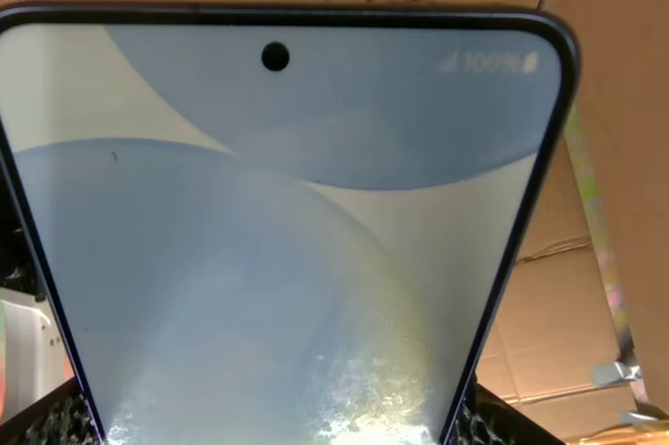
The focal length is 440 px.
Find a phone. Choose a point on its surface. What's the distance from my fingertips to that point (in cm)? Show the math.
Where the fingertips would meet: pixel (277, 401), depth ≈ 9.5 cm
Phone: pixel (273, 162), depth ≈ 6.0 cm
Ahead = object depth - fingertip depth = 6.0 - 9.5 = -3.5 cm
Right of the fingertips ≈ 0.0 cm
Down from the fingertips ≈ -4.5 cm
Distance = sqrt(ahead^2 + right^2 + down^2) = sqrt((-3.5)^2 + 0.0^2 + (-4.5)^2) = 5.7 cm
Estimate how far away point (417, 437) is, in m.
0.090
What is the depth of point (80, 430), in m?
0.083
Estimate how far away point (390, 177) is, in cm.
6.1
